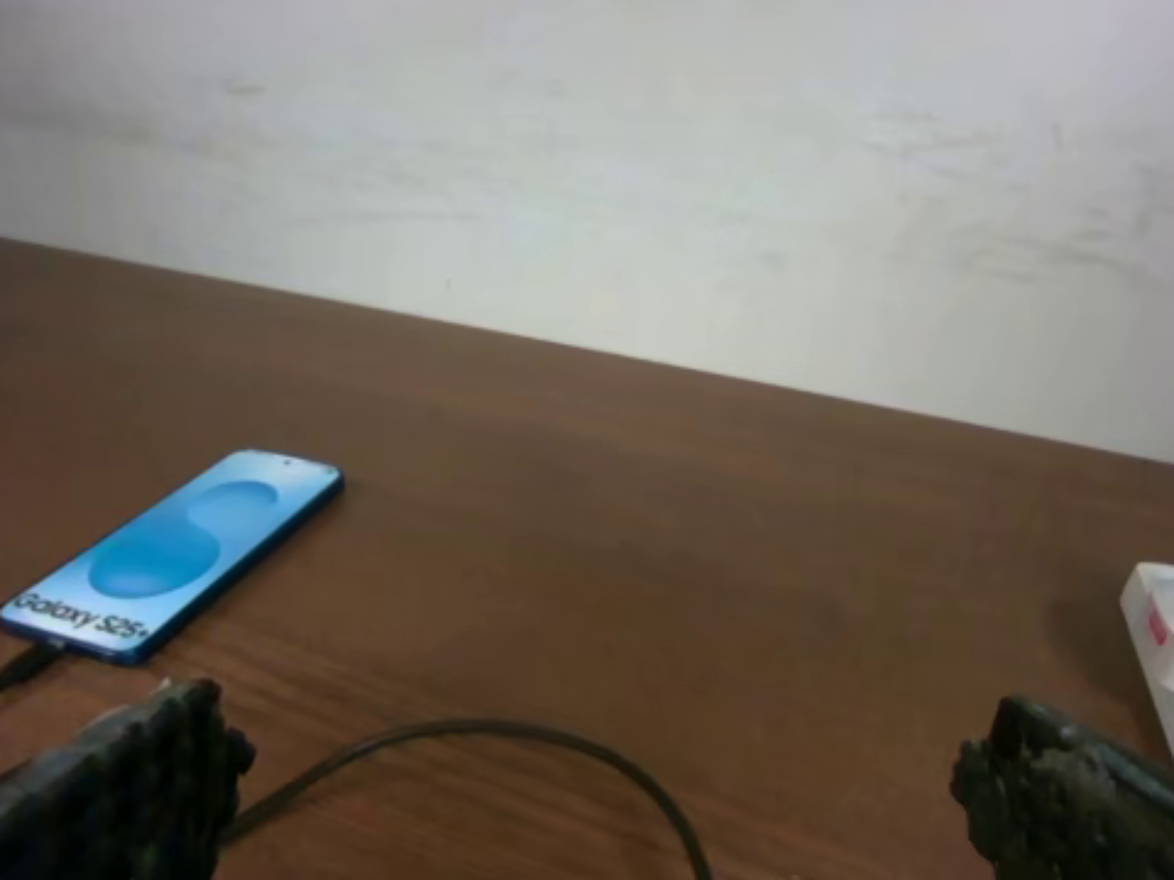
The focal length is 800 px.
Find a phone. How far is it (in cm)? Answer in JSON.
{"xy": [106, 609], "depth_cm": 34.1}
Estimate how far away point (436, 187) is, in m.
0.646
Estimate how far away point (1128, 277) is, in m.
0.525
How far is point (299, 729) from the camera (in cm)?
30.6
